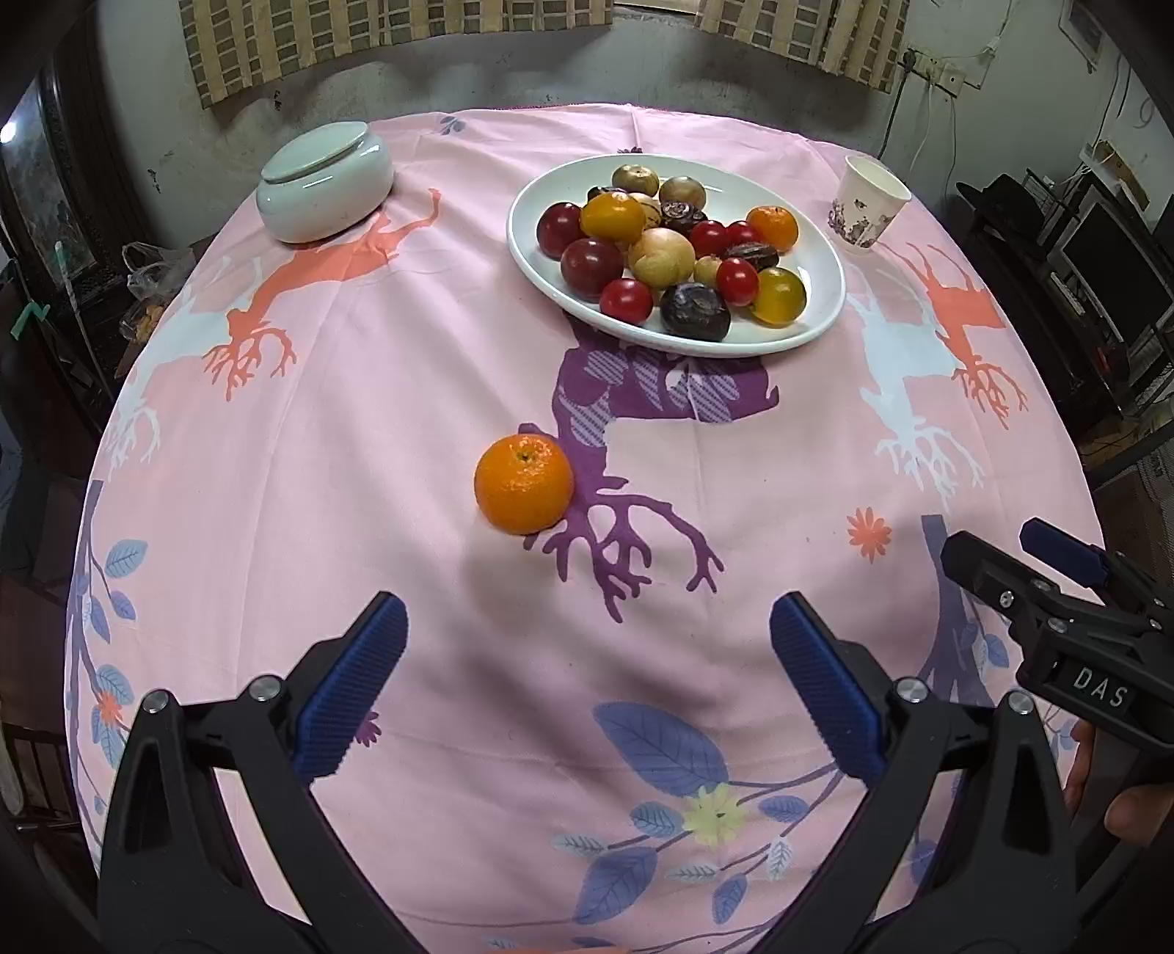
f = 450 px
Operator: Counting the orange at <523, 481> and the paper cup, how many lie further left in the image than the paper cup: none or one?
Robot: One
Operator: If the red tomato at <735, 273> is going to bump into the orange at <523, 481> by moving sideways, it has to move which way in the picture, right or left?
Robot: Left
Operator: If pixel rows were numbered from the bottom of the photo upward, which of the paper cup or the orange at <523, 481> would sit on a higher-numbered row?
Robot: The paper cup
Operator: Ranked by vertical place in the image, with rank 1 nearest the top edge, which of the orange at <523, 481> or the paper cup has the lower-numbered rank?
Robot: The paper cup
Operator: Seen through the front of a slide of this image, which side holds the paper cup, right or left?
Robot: Right
